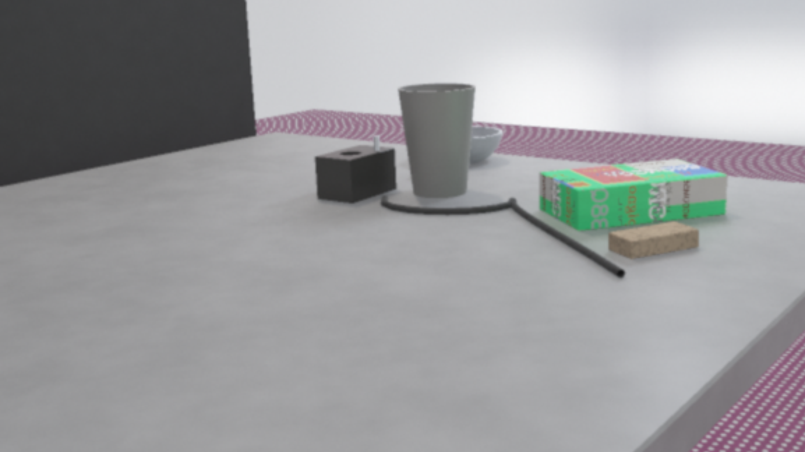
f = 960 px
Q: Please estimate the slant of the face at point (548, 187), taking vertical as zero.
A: 0°.
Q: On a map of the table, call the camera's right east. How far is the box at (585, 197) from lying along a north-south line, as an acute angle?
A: 76°.
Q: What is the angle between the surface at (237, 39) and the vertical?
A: 0°.
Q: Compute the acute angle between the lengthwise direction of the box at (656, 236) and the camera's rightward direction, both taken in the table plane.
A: 23°.
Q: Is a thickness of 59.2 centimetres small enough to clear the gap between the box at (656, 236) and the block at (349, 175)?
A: No.
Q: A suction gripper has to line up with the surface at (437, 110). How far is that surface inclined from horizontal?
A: 84°.
